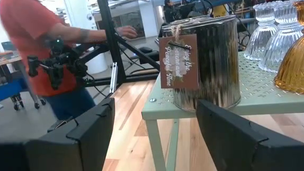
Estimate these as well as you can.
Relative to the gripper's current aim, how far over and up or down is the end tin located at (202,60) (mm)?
right 49 millimetres, then up 13 millimetres
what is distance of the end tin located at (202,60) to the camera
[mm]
approx. 161 millimetres
